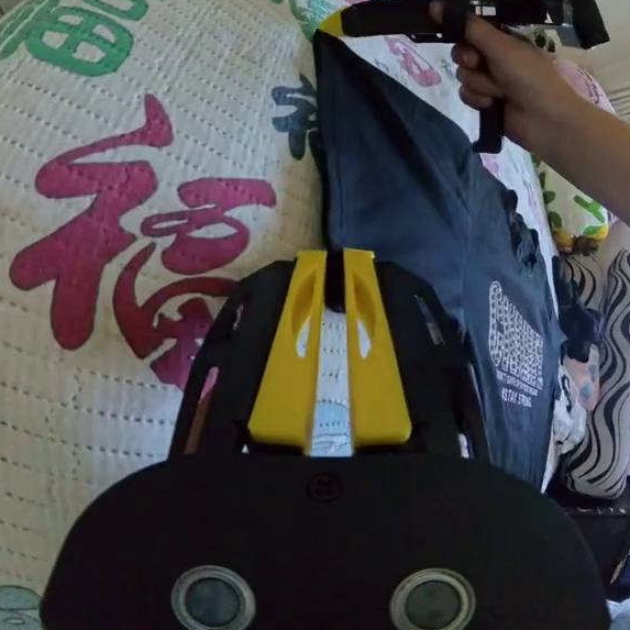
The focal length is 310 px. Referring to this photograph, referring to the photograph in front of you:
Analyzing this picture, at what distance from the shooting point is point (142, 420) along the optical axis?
0.382 ft

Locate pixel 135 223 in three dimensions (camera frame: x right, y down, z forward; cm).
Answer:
(-7.8, -3.6, 11.8)

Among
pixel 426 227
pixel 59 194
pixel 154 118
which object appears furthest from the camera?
pixel 426 227

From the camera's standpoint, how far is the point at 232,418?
0.07 meters

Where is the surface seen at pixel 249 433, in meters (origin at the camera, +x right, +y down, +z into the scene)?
(-0.016, 0.029, 0.072)

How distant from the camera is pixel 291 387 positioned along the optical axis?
3.05 inches

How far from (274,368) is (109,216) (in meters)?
0.10

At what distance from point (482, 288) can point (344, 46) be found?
31.5cm

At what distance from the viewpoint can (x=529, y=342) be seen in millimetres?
511

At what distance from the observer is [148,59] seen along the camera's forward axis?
0.373ft

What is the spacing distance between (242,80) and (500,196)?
48.6 centimetres

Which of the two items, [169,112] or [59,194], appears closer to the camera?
[59,194]

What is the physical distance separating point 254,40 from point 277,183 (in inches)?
4.60

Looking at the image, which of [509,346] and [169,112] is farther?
[509,346]

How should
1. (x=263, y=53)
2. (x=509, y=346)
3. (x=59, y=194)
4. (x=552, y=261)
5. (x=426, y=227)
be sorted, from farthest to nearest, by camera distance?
(x=552, y=261), (x=509, y=346), (x=426, y=227), (x=263, y=53), (x=59, y=194)

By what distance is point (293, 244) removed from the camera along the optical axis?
17.5 centimetres

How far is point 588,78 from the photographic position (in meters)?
0.91

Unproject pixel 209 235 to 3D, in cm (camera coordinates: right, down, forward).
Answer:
(-5.1, -3.6, 14.1)

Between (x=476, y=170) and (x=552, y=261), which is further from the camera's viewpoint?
(x=552, y=261)

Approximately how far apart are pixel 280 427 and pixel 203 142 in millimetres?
143

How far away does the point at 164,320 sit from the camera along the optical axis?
0.412 ft

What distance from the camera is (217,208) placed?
144mm

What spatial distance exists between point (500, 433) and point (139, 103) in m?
0.52
